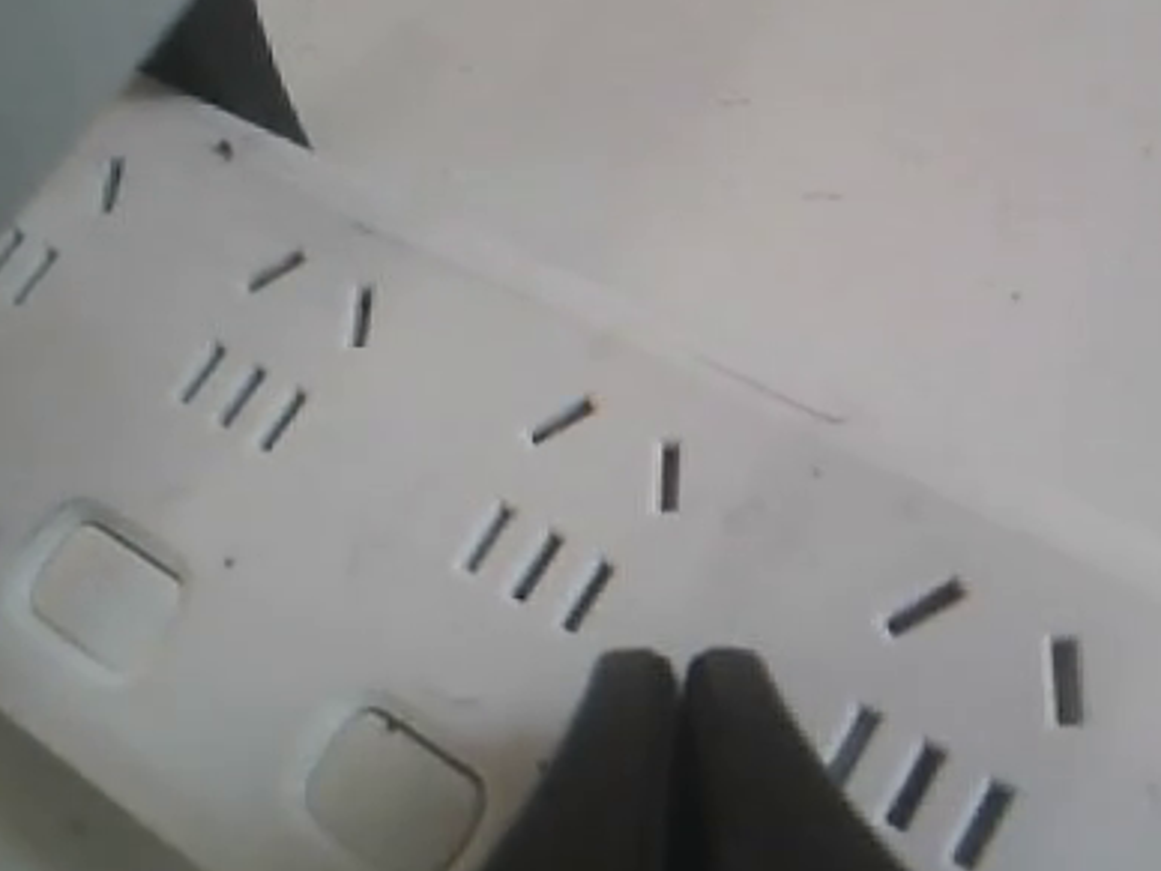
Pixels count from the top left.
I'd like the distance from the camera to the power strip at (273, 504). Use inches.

Roughly 5.4 inches.

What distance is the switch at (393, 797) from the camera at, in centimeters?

Roughly 12.5 centimeters.

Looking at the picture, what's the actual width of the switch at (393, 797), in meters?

Roughly 0.015 meters.

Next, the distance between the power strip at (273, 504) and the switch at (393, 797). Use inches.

Roughly 1.2 inches.

